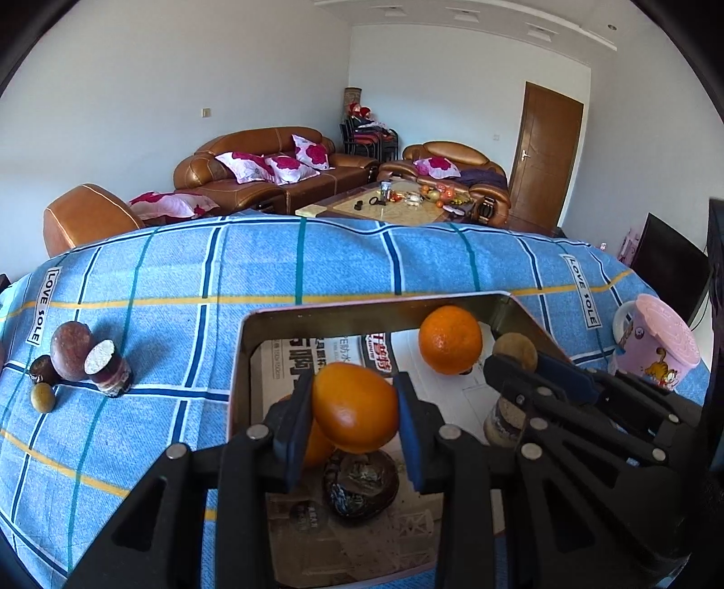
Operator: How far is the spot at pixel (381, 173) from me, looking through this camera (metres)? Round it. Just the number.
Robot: 3.0
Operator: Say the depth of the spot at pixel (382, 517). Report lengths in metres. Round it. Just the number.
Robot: 0.1
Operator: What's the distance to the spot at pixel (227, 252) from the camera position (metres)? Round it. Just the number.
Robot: 0.2
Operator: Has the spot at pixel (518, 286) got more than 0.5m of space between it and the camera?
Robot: no
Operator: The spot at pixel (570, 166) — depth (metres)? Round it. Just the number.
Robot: 2.6
